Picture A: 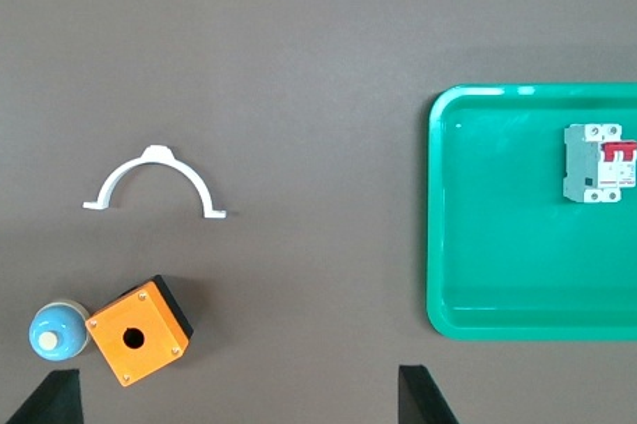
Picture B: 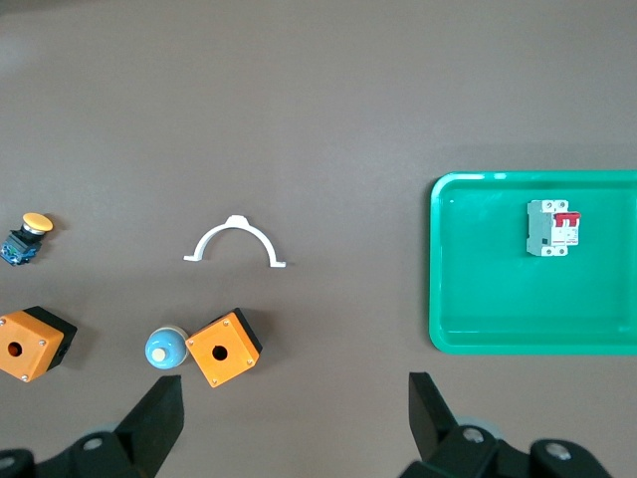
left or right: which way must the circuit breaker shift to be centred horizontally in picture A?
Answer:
left
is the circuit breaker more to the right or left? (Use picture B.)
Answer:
right
